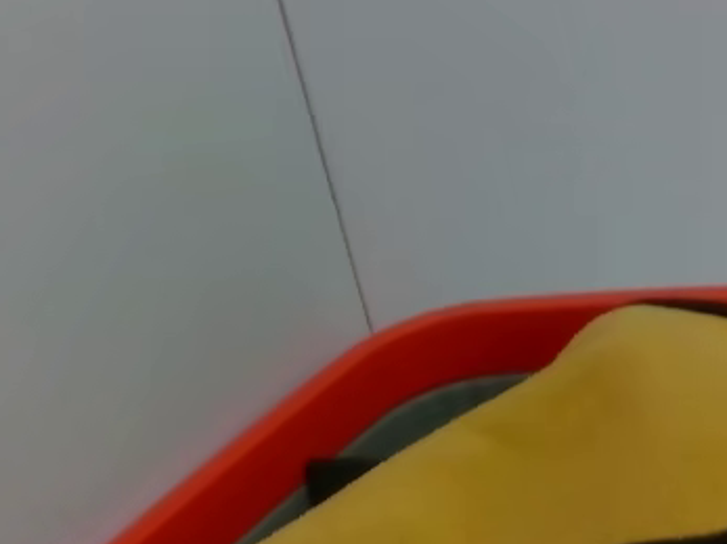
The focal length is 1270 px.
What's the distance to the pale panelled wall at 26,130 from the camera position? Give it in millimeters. It's 323 mm away.
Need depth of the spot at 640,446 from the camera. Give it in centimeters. Around 31.0 cm.
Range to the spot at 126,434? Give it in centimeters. About 35.7 cm.
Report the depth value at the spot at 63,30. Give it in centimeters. Its depth is about 33.1 cm.
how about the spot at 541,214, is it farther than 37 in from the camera no
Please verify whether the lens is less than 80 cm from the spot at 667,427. yes
